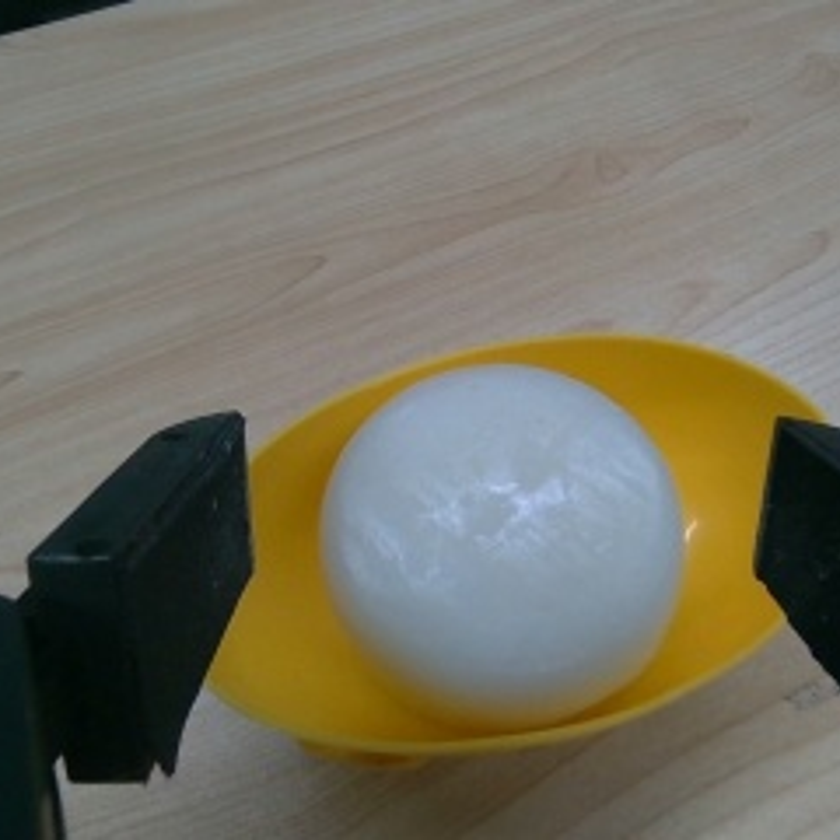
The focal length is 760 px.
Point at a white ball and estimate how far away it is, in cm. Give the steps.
Location: (505, 516)
Opposite edges: (502, 365), (502, 726)
Span in the image = 726 - 365 = 361 px
Actual span ≈ 6.5 cm
Depth = focal length · actual span / span in the image = 760 · 6.5 / 361 = 13.7 cm
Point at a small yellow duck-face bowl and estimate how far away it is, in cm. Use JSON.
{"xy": [292, 673], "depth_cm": 14.1}
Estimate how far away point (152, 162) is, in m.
0.271
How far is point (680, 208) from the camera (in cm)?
25.5
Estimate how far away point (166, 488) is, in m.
0.078
